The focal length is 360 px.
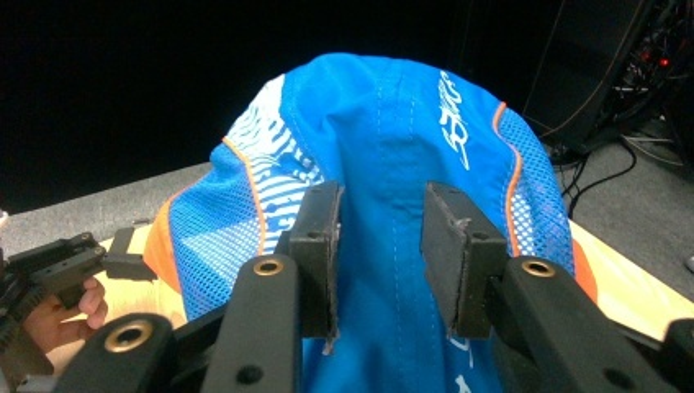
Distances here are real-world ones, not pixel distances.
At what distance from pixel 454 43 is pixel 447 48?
0.045m

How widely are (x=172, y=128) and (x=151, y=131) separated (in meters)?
0.065

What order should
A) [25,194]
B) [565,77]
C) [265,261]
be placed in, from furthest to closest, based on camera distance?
1. [565,77]
2. [25,194]
3. [265,261]

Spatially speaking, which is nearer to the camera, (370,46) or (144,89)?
(144,89)

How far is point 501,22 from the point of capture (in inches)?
50.94

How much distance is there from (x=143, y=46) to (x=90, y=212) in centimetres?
69.0

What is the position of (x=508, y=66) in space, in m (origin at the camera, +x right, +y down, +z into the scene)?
(0.626, -0.504, 1.358)

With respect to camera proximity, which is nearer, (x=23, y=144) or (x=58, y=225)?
(x=23, y=144)

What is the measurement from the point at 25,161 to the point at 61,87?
0.858ft

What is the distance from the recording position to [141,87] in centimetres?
105.5

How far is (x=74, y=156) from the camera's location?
3.570 feet

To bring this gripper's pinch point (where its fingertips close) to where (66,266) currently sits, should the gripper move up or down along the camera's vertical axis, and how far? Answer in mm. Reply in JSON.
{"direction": "down", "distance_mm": 45}

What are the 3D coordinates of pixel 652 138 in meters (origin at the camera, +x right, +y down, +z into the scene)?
(1.406, -0.271, 1.615)

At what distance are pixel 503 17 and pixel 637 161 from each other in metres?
0.887

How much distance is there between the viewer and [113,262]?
11.20 inches

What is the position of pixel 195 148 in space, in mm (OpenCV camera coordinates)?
(-533, -175, 1259)

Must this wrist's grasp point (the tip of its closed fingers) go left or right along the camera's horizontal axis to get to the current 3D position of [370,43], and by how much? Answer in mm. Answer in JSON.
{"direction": "right", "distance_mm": 83}

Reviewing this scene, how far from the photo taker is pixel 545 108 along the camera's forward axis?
1342mm

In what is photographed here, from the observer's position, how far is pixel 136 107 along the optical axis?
3.558ft

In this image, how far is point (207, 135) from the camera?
4.086 feet

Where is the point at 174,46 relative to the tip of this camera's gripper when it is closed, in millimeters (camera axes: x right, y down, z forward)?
(-507, -447, 914)

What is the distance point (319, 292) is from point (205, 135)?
128.5 cm

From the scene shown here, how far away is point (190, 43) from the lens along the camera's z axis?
1039mm

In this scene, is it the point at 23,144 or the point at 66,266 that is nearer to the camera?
the point at 66,266

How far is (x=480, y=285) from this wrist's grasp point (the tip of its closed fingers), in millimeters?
42

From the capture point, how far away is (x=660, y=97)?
5.016 feet

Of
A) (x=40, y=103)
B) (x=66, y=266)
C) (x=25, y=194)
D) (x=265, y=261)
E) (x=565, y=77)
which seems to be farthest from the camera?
(x=565, y=77)
